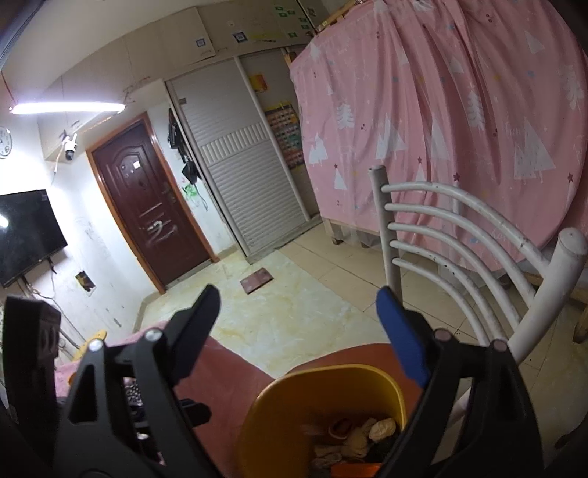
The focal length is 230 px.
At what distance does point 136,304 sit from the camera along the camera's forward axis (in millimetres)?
2063

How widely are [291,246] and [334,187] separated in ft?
2.932

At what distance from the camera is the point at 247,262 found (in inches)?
89.84

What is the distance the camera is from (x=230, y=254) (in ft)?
8.752

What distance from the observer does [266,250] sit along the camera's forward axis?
2.231 meters

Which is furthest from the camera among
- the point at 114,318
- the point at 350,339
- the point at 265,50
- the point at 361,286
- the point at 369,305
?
the point at 265,50

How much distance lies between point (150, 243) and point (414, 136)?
107.73 inches

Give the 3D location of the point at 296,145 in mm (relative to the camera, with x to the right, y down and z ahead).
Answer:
(-19, -888, 2210)

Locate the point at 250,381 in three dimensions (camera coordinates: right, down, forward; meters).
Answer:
(-0.090, 0.282, 0.354)

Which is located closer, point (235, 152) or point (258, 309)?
point (258, 309)

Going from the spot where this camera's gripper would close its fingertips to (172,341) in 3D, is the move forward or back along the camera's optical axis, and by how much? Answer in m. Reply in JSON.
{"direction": "back", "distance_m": 0.063}

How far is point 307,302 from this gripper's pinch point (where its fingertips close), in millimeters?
1333

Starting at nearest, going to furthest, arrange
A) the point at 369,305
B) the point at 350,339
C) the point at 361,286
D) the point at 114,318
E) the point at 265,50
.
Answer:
1. the point at 350,339
2. the point at 369,305
3. the point at 361,286
4. the point at 114,318
5. the point at 265,50

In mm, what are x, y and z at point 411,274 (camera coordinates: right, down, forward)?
(675, 249, 1208)

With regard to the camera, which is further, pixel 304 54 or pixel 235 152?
pixel 235 152

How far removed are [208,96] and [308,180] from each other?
1337 millimetres

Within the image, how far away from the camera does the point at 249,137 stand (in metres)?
1.952

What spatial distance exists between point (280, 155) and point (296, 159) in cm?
20.5

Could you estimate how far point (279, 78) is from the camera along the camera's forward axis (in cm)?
198.1

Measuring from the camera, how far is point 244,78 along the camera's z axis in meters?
1.782

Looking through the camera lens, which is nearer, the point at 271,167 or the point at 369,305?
the point at 369,305

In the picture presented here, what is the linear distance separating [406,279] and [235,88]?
2125 millimetres

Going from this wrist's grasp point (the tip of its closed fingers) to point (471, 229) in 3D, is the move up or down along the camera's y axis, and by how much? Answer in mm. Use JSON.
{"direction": "up", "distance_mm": 40}

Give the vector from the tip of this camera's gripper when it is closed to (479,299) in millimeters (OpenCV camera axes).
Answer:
(208, 41, 60)

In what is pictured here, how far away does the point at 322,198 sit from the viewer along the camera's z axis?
1.680 metres

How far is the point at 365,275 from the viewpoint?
4.593 feet

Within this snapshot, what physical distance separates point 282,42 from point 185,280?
298.3 centimetres
